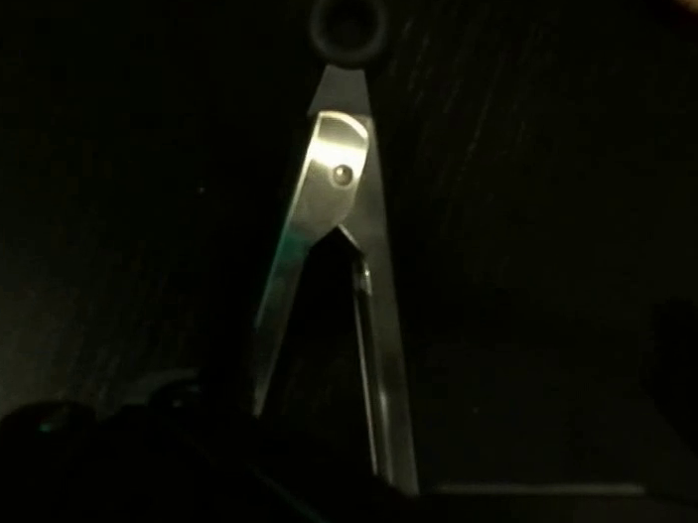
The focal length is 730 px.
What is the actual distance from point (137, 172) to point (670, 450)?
0.587 feet

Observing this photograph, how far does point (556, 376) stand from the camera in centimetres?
21.8

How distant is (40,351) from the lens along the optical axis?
17.4 cm

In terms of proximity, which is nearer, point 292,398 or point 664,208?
point 292,398

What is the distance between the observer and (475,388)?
8.26 inches

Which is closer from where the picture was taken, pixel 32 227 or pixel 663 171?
pixel 32 227

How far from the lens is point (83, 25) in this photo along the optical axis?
17.3 centimetres

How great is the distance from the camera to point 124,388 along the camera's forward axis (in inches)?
7.11

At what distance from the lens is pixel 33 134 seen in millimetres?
171

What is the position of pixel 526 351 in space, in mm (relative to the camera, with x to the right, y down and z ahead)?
(51, 26, 214)

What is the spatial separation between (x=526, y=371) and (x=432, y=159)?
0.07 metres

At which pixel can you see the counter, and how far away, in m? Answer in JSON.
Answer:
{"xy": [46, 267], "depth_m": 0.174}

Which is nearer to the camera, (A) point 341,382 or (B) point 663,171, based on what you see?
(A) point 341,382

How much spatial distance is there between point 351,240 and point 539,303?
0.07 m

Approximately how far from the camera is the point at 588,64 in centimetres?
21.5

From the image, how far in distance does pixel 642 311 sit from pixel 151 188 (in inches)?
5.87

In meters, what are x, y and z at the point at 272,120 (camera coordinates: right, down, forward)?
(-0.020, -0.037, 0.188)

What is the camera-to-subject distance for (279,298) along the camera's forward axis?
0.570 ft
